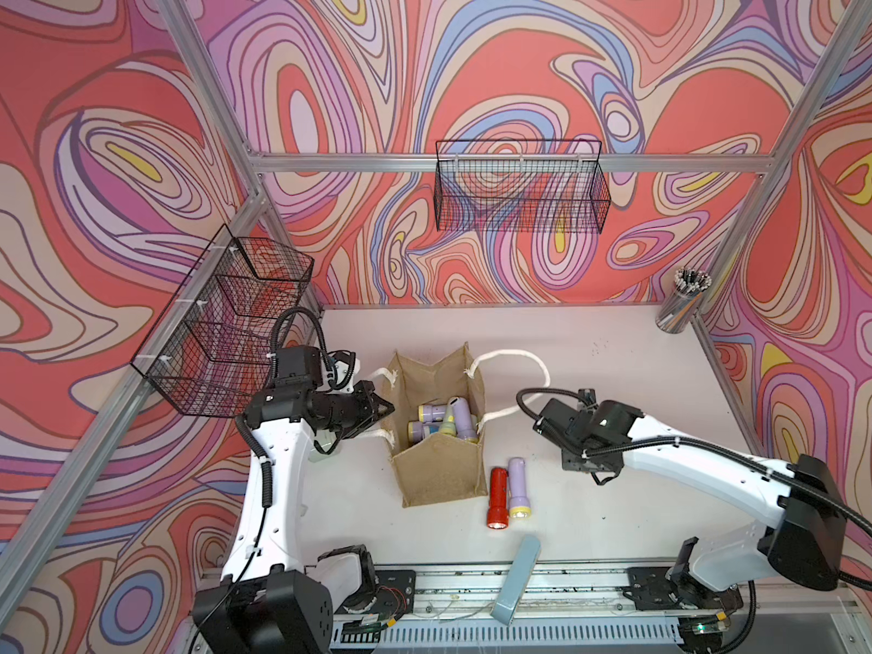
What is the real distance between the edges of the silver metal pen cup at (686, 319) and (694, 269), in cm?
13.8
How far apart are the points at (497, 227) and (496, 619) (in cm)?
88.2
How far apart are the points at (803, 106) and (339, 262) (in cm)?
114.1
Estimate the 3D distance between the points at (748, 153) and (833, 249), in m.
0.297
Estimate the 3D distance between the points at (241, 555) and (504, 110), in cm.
88.0
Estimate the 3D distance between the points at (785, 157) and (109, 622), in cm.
149.3
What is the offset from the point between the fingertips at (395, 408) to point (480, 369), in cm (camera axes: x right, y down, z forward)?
16.1, -7.1, 3.7
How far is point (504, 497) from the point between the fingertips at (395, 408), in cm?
30.5
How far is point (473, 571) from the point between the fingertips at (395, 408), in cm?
35.9
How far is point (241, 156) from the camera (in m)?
0.874
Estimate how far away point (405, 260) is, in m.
1.140
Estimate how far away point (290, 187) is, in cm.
96.4
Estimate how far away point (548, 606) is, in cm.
74.3
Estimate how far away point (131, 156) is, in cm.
62.7
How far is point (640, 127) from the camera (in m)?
0.879
